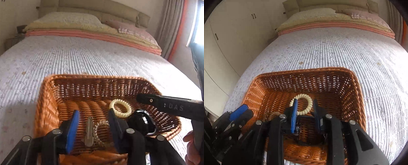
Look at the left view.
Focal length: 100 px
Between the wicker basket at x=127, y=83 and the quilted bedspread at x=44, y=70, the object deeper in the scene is the quilted bedspread.
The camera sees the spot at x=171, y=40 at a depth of 154.7 centimeters.
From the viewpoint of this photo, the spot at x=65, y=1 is 107.7 centimeters away.
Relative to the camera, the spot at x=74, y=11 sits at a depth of 120.0 centimeters.
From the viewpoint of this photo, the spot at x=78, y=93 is 23.2 centimeters away.
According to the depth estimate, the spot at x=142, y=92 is 29.5 centimeters from the camera.
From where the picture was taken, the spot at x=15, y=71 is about 27.0 centimeters away.
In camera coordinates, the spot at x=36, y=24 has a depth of 73.3 centimeters.
